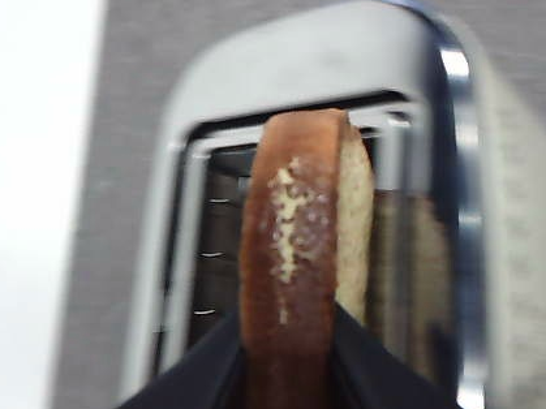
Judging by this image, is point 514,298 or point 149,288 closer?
point 514,298

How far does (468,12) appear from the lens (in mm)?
397

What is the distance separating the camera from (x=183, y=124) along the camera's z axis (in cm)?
27.5

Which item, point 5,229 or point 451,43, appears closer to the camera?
point 451,43

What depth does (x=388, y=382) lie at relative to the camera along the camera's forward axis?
0.089 meters

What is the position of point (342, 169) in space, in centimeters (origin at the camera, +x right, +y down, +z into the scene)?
(1.6, -0.8, 13.6)

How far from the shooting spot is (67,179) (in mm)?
646

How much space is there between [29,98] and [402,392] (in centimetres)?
61.1

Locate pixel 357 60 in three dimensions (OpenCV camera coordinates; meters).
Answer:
(0.032, -0.054, 0.218)

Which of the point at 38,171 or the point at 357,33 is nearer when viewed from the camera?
the point at 357,33

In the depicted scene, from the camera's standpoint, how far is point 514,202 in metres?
0.201

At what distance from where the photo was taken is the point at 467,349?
0.173 metres

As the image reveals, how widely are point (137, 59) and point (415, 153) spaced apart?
0.485 meters

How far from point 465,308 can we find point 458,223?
0.085 ft

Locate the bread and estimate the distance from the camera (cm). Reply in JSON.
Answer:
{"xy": [299, 227], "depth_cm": 9.6}

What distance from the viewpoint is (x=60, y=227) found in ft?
2.083

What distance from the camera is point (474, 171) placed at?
18.6 cm

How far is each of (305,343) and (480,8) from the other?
36.0 cm
